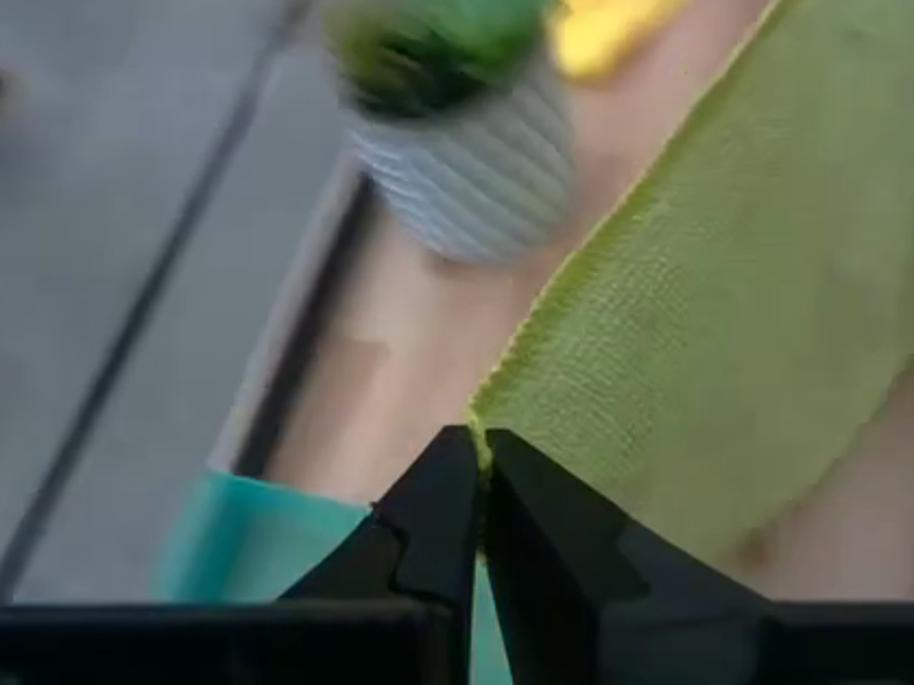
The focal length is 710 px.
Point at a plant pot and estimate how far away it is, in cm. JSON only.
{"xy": [467, 166], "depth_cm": 38.8}
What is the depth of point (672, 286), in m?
0.141
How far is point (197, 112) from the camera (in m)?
2.156
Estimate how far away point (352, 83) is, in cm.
37.1
